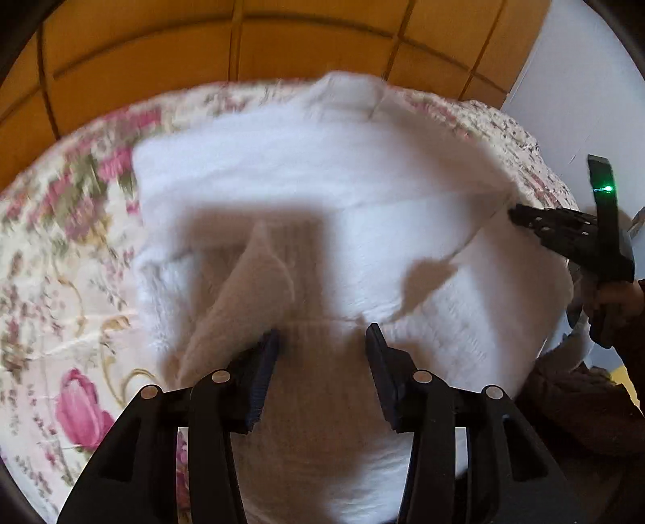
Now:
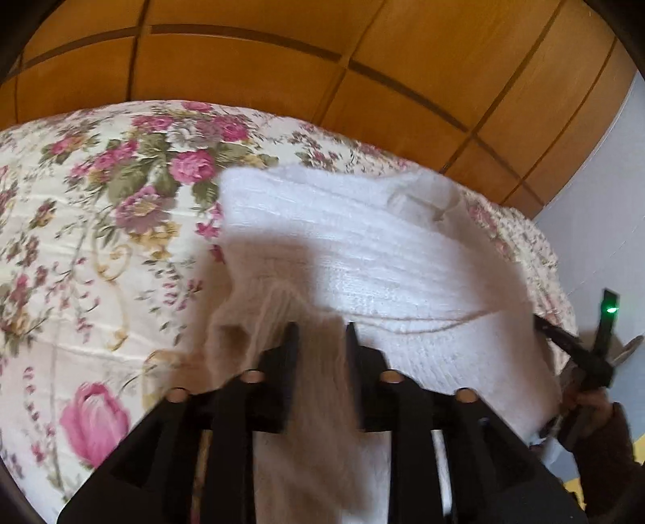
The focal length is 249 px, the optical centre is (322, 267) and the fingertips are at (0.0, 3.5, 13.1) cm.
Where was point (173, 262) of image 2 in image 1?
[110, 245]
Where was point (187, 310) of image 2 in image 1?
[124, 276]
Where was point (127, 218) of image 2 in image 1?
[73, 229]
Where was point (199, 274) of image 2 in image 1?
[130, 243]
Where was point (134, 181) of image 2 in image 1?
[73, 199]
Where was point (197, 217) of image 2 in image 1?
[125, 200]
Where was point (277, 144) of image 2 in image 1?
[188, 111]
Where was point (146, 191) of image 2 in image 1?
[83, 201]
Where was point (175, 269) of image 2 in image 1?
[112, 249]
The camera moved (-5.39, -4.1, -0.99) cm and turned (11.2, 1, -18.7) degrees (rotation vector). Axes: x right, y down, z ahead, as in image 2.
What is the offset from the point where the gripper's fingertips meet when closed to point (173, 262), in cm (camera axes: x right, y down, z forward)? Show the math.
Match in image 1: (110, 245)
Lens distortion: too large to triangulate
Depth by eye ≈ 15.8 cm
Right of the camera ≈ -10.9 cm
Down from the camera ≈ -0.4 cm
Offset = (right, down, depth) - fingertips = (-10.9, -0.4, 15.8) - (0.0, 3.5, 13.1) = (-10.9, -3.9, 2.7) cm
If I closed now, would that point be between the fingertips? no
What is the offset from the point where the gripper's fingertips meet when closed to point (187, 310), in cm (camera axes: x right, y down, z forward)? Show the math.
Match in image 1: (124, 276)
Lens distortion: too large to triangulate
Depth by eye ≈ 14.3 cm
Right of the camera ≈ -8.8 cm
Down from the camera ≈ 2.8 cm
Offset = (right, down, depth) - fingertips = (-8.8, 2.8, 14.3) - (0.0, 3.5, 13.1) = (-8.8, -0.7, 1.2) cm
If I closed now, would that point be between the fingertips? no
